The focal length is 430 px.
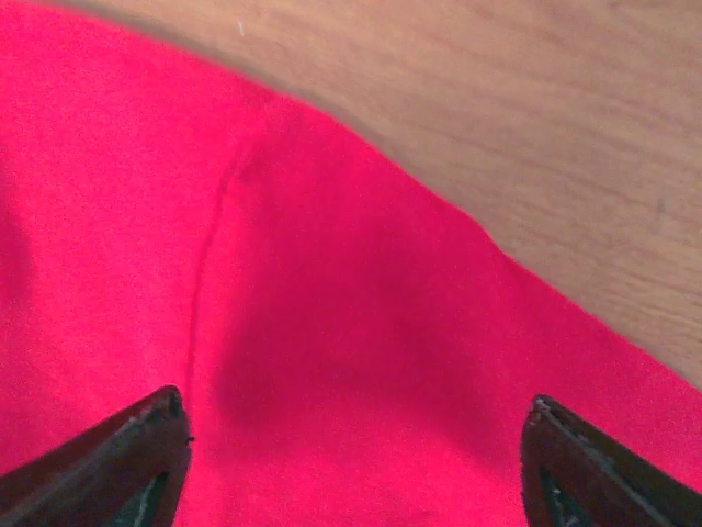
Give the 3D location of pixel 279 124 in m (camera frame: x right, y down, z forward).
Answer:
(-0.020, -0.039, 0.122)

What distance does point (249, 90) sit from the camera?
124 mm

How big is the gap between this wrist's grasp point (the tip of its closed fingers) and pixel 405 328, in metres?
0.029

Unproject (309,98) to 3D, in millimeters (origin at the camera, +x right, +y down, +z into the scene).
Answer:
(-12, -48, 125)

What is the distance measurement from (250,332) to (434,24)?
4.09 inches

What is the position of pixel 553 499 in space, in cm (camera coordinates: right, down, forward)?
(3.8, 4.5, 8.0)

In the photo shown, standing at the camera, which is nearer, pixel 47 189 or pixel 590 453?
pixel 590 453

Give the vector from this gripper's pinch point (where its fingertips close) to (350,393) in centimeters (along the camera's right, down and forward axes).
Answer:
(-0.2, 0.3, 2.0)

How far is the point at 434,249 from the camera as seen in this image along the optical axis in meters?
0.119

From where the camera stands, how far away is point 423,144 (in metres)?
0.124

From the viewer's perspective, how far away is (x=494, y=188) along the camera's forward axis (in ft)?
0.401

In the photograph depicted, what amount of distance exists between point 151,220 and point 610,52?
5.59 inches

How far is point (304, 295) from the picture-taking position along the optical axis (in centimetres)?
11.8

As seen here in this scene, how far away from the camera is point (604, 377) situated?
115 mm

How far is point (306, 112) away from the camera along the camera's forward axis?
123mm

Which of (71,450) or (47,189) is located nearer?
(71,450)

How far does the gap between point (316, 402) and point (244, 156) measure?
7.1 centimetres

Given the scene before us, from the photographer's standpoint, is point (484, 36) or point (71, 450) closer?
point (71, 450)

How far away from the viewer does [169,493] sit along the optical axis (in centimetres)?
8.4

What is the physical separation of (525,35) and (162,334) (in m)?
0.136

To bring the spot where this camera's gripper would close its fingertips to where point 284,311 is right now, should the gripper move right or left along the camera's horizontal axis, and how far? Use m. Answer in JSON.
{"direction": "left", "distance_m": 0.020}

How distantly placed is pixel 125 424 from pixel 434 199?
0.090 m

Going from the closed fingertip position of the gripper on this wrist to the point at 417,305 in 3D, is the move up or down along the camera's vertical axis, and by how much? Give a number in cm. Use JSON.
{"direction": "up", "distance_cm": 2.1}

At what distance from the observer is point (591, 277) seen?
120 mm

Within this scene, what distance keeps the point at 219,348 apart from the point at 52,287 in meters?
0.051
